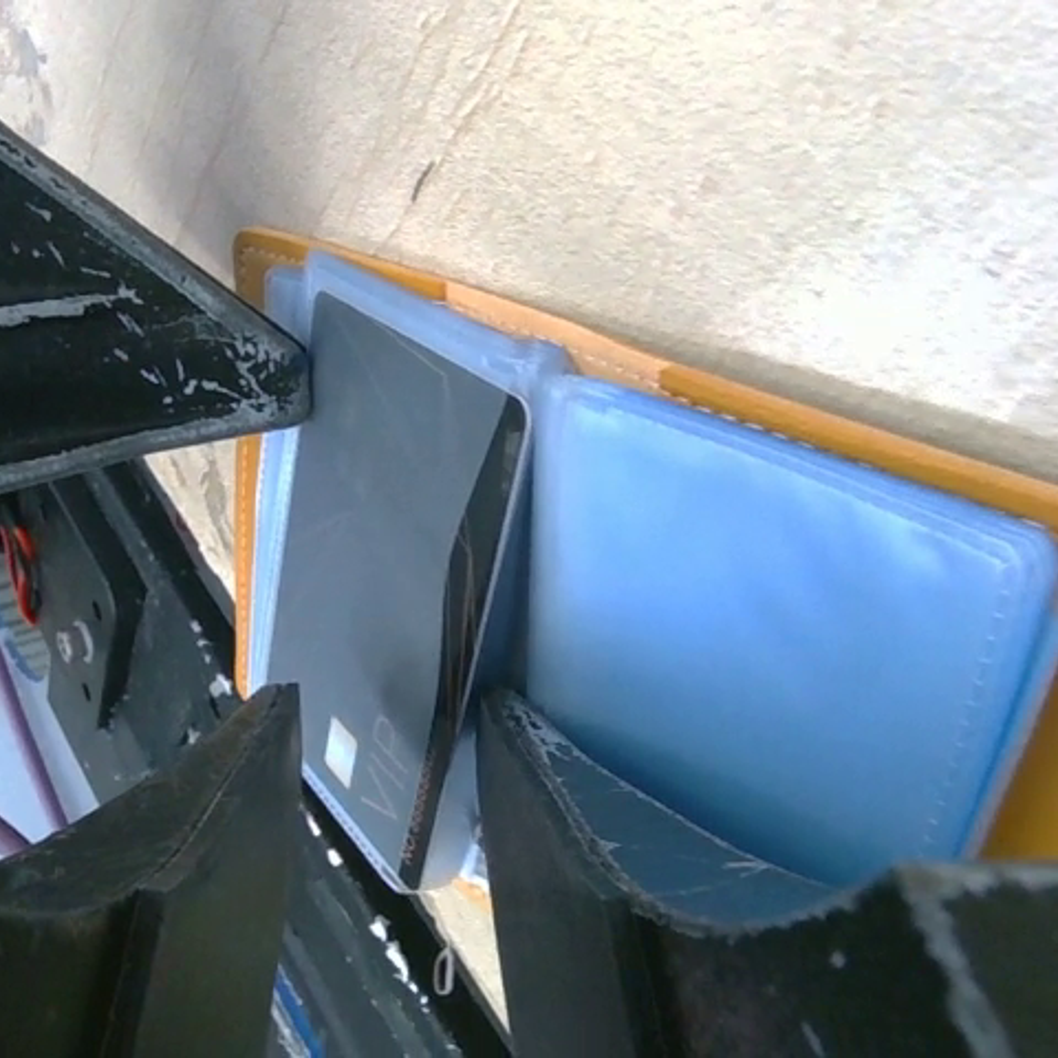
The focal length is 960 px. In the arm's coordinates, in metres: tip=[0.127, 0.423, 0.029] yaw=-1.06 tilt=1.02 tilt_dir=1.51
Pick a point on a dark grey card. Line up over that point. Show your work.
Dark grey card: at (393, 552)
Spot straight below the gripper: (405, 704)
Gap right in the image ~ -0.006 m
Gap up in the image ~ 0.023 m
Image right, in the arm's axes = (cos(yaw), sin(yaw)) = (cos(-1.06), sin(-1.06)) = (0.489, -0.872)
Image up, in the arm's axes = (-sin(yaw), cos(yaw)) = (0.872, 0.489)
Move = gap right * image right + gap up * image up = -0.006 * (0.489, -0.872) + 0.023 * (0.872, 0.489) = (0.017, 0.016) m
New position = tip + move = (0.127, 0.423) + (0.017, 0.016) = (0.144, 0.439) m
Length of the move = sqrt(0.017**2 + 0.016**2) = 0.023 m
Lined up before moving (within 0.02 m)? 0.023 >= 0.02, so no
